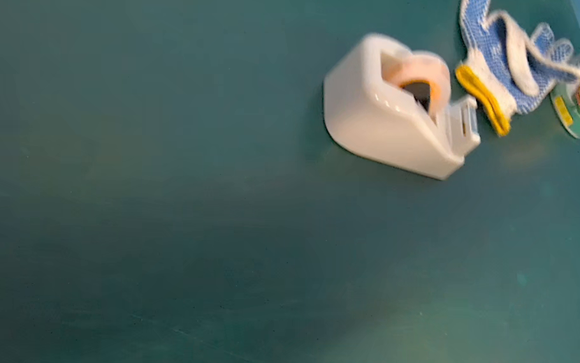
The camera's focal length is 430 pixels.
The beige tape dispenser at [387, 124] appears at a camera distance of 28 centimetres.
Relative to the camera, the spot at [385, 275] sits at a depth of 28 centimetres.
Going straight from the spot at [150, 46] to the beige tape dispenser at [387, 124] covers 14 centimetres.
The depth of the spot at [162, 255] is 22 centimetres.
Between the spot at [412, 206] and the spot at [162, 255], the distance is 18 centimetres.
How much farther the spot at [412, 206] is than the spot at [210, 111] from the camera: 4 centimetres.
